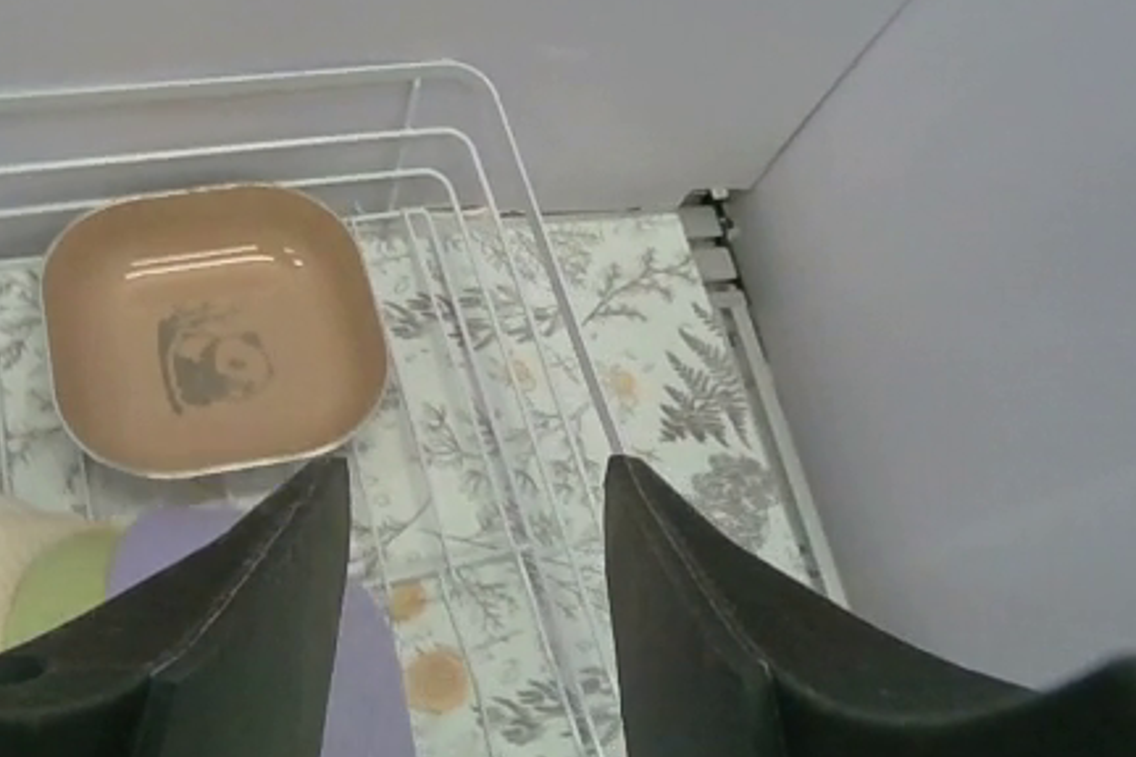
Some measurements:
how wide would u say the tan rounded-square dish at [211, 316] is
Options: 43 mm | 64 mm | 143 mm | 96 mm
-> 143 mm
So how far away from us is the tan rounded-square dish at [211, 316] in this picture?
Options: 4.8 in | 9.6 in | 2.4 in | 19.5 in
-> 19.5 in
